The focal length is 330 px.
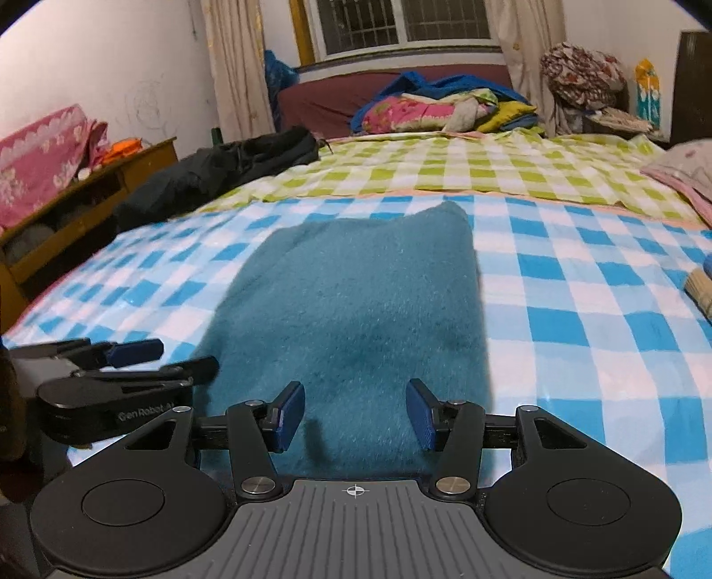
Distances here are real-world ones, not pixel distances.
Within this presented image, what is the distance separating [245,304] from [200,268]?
0.886 ft

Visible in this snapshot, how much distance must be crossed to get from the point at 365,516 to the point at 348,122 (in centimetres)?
220.7

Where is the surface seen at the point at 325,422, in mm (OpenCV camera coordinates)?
(-15, 56, 159)

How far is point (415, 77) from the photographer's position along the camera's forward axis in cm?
153.1

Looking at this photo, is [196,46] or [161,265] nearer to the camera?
[161,265]

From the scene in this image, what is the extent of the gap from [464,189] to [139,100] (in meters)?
2.06

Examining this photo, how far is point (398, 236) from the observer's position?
0.926ft

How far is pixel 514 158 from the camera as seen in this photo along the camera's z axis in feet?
2.34

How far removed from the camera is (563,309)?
278mm

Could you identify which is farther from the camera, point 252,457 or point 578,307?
point 578,307

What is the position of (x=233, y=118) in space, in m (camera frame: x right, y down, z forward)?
(-0.850, -1.318, 1.928)

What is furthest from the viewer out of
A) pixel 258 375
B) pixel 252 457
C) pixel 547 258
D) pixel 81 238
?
pixel 81 238

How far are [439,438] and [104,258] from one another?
89.3 centimetres

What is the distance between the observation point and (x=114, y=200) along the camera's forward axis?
103.3 centimetres

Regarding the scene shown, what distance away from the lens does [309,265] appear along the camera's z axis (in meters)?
0.26

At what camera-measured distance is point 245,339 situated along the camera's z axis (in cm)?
21.3

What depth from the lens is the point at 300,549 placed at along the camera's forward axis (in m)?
0.04

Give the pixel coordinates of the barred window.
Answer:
(400, 22)
